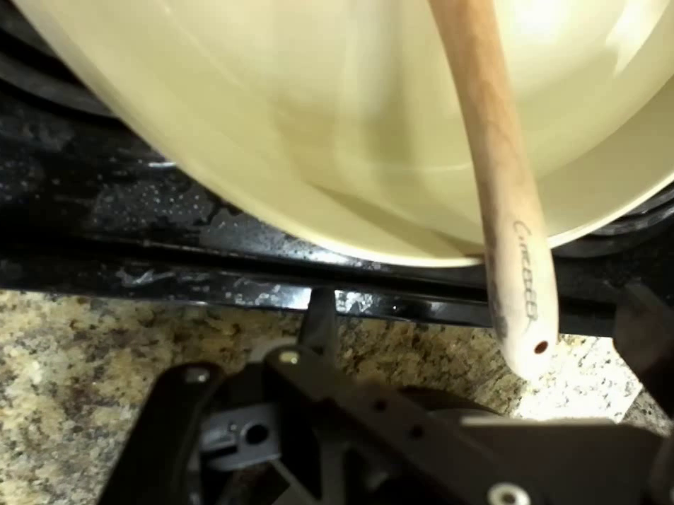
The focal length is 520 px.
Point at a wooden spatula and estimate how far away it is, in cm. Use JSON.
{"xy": [496, 155], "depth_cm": 14.9}
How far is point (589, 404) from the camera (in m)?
0.508
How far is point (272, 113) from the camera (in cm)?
16.6
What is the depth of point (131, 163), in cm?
18.0
